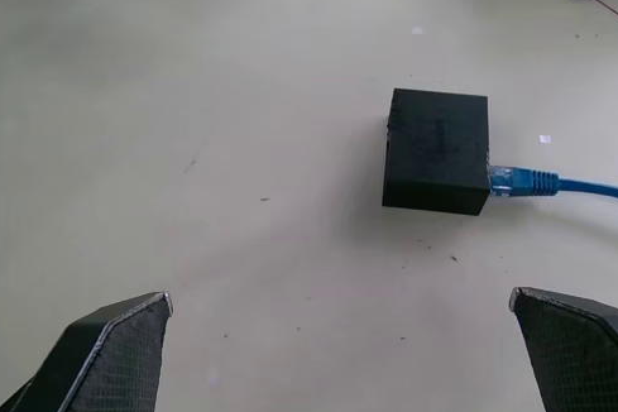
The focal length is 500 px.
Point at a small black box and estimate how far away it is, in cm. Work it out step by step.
Pixel: (435, 172)
Opposite edges: (387, 148), (488, 155)
Apparent size = sqrt((488 - 387)**2 + (155 - 148)**2) = 101 px
Real size ~ 4.3 cm
Distance from the camera = focal length * real size / apparent size = 500 * 4.3 / 101 = 21.3 cm
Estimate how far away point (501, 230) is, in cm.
21.6
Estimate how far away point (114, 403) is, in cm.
7.1
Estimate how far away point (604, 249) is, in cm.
20.9
